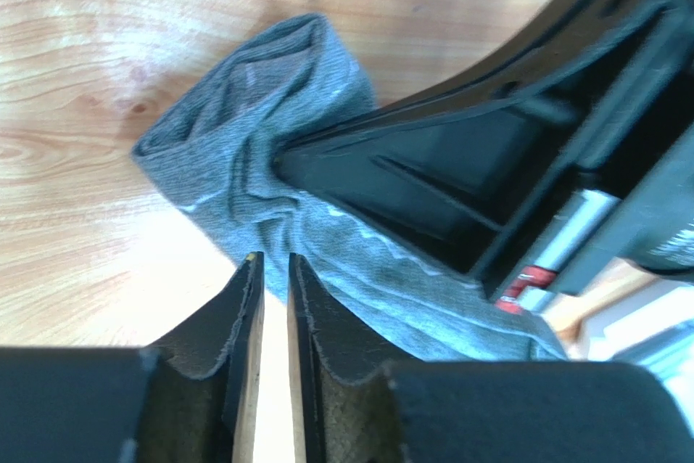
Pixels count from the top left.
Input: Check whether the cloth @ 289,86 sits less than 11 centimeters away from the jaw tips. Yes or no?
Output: yes
